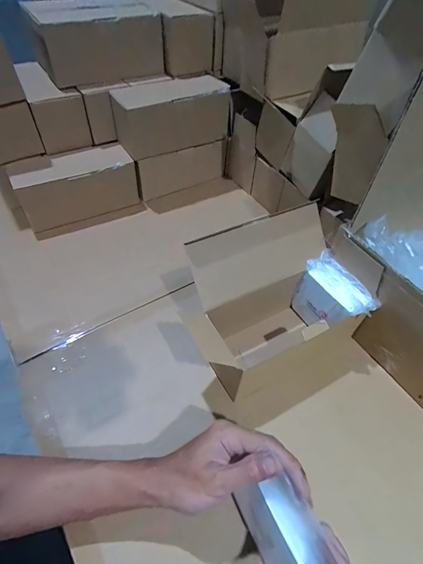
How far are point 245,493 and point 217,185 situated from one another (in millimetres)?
658

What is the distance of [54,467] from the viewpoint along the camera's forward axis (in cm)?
30.8

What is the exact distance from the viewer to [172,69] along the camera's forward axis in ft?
2.25

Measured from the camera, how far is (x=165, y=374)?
46.3 centimetres

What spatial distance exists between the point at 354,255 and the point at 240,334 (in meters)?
0.20

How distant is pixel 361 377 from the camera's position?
0.46m

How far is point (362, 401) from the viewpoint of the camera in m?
0.44

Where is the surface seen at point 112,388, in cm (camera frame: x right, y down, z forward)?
(-13.8, 14.8, 44.8)

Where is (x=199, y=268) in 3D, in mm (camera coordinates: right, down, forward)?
(-15, -17, 410)

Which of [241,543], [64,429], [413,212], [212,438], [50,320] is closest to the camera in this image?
[212,438]

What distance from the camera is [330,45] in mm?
555

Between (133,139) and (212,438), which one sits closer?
(212,438)

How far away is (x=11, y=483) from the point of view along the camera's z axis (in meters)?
0.29

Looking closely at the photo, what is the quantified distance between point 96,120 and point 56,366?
1.667 feet

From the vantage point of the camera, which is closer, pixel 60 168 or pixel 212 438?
pixel 212 438

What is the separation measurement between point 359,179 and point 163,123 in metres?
0.37

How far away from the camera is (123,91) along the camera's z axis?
0.62 m

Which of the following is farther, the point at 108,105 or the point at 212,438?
the point at 108,105

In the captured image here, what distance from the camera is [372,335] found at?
1.514ft

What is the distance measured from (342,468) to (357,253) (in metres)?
0.28

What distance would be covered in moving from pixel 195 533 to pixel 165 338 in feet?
0.79

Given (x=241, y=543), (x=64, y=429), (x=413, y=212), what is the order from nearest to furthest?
(x=241, y=543) < (x=64, y=429) < (x=413, y=212)

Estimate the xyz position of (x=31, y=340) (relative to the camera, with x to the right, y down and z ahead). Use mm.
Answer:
(-262, 85, 467)
